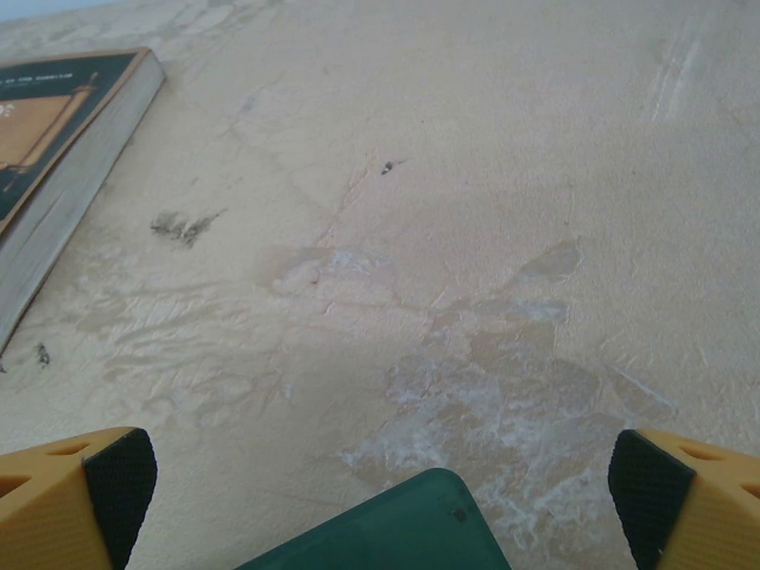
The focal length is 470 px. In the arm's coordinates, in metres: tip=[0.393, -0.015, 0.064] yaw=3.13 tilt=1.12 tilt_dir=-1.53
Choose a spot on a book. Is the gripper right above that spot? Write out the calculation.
Book: at (73, 109)
Where the gripper would land: (392, 484)
Error right in the image ≈ -0.169 m
Error up in the image ≈ 0.193 m
Image right, in the arm's axes = (cos(yaw), sin(yaw)) = (cos(3.13), sin(3.13)) = (-1.000, 0.012)
Image up, in the arm's axes = (-sin(yaw), cos(yaw)) = (-0.012, -1.000)
Move = error right · image right + error up · image up = -0.169 · (-1.000, 0.012) + 0.193 · (-0.012, -1.000) = (0.167, -0.195) m
Target = tip + move = (0.393, -0.015) + (0.167, -0.195) = (0.560, -0.210) m
Length of the move = √(0.167² + (-0.195)²) = 0.257 m
Lined up (within 0.02 m)? 0.257 ≥ 0.02, so no
